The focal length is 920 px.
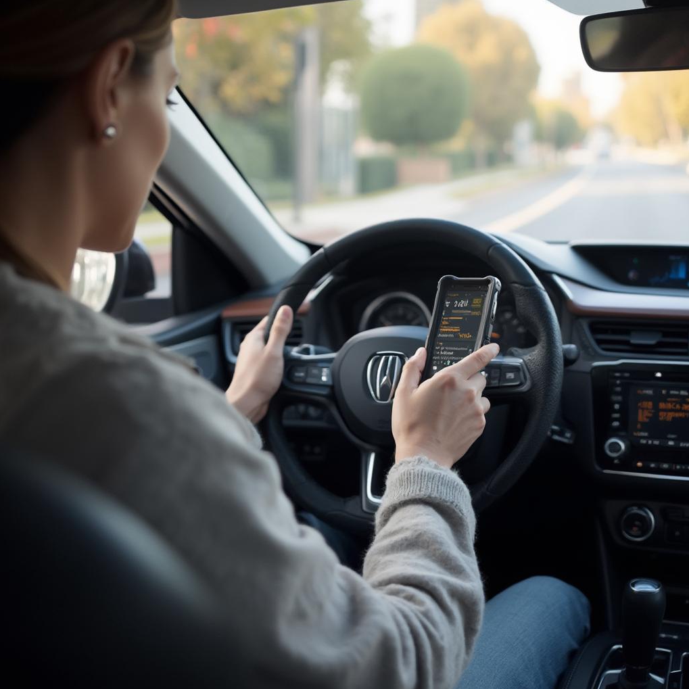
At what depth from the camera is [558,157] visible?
526 inches

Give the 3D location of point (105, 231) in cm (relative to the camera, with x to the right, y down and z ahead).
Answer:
(-30, -14, 117)

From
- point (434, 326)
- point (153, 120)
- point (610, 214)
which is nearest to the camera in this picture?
point (153, 120)

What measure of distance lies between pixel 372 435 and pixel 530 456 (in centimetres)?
39

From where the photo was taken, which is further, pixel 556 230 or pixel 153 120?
pixel 556 230

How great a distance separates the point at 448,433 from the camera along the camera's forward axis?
1.52 m

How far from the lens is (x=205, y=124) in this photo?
117 inches

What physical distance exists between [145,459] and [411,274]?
1959mm

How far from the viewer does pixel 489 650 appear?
1875 millimetres

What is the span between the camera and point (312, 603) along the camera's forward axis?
924 millimetres

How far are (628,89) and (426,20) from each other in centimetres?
1922

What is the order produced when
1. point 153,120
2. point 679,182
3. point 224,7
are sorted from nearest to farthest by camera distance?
1. point 153,120
2. point 224,7
3. point 679,182

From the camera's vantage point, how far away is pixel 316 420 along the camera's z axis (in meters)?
2.62

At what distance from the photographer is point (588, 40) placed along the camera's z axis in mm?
2190

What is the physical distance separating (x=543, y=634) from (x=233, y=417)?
138 cm

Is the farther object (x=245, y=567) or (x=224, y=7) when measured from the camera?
(x=224, y=7)

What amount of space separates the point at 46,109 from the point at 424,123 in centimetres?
2204

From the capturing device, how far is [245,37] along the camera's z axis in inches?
640

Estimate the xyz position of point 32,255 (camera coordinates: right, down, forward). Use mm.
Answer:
(-348, -99, 1028)

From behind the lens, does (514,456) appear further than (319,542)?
Yes

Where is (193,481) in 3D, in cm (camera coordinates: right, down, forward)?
(-13, 12, 81)

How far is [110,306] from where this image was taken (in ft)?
10.4

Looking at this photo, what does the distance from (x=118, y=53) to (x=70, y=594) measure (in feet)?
2.04
